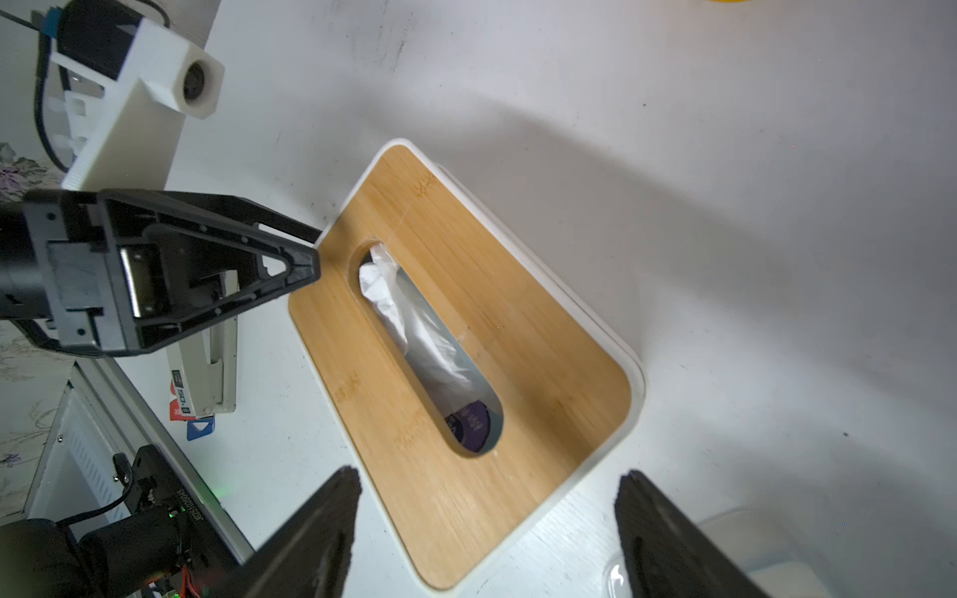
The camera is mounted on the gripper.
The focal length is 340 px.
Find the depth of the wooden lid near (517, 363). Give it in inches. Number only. 5.7
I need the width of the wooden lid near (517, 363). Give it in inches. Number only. 6.8
